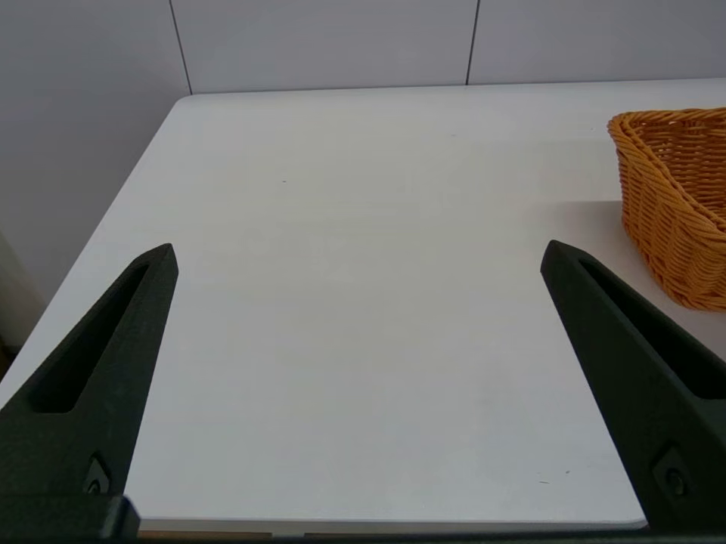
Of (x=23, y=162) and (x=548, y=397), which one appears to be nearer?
(x=548, y=397)

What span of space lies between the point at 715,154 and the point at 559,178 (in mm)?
132

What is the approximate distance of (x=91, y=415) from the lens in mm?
69

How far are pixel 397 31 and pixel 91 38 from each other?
16.08 inches

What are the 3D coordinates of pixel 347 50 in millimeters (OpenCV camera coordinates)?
(-22, -301, 664)

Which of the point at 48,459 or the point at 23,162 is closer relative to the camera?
the point at 48,459

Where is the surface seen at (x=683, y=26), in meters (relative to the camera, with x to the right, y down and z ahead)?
(0.422, -0.326, 0.674)

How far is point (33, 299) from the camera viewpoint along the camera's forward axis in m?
0.966

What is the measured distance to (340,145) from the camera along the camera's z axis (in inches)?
22.61

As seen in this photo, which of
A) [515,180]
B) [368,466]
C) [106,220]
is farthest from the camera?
[515,180]

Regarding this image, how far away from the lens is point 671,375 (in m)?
0.080

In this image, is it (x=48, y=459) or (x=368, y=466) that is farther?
(x=368, y=466)

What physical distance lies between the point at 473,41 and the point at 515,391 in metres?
0.519

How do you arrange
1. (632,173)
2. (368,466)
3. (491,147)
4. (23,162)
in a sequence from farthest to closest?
(23,162) > (491,147) > (632,173) > (368,466)

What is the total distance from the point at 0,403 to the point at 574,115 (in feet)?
2.200

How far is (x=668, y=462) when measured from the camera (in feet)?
0.261

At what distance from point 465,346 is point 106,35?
0.617 metres

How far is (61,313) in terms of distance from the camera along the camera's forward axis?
0.372 metres

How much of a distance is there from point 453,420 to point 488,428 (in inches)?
0.86

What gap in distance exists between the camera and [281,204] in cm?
48.6

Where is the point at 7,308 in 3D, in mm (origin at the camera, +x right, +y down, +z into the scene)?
(-764, 79, 990)

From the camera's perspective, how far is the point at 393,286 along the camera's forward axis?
40.1 centimetres

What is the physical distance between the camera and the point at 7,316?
100.5cm
